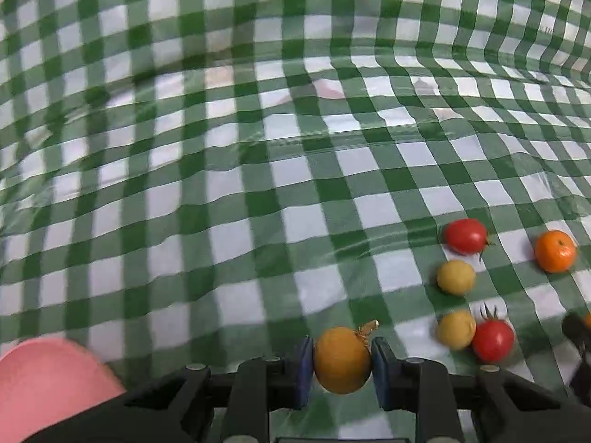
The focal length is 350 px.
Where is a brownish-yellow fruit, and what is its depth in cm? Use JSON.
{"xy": [341, 352], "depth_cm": 13.2}
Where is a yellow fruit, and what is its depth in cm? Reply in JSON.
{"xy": [457, 277], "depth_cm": 24.5}
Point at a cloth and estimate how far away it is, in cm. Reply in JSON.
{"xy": [233, 154], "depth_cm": 29.9}
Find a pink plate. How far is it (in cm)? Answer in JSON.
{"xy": [69, 371], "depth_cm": 18.4}
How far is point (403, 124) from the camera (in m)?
0.342
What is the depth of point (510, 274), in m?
0.271
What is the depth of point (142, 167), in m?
0.289
